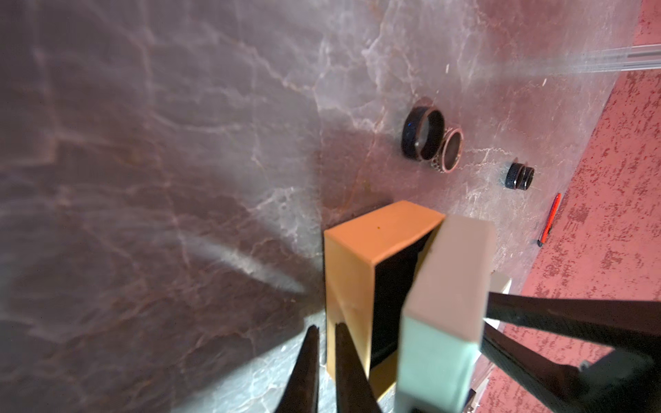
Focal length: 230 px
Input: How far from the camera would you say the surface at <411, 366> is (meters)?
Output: 0.060 m
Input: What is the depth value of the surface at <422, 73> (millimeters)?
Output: 100 mm
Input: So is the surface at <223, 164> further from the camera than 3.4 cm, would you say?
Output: yes
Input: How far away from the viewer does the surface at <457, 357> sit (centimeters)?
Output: 5.1 cm
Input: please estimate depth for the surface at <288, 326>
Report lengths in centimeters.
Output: 9.4 cm
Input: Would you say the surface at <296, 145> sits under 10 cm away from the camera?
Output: yes
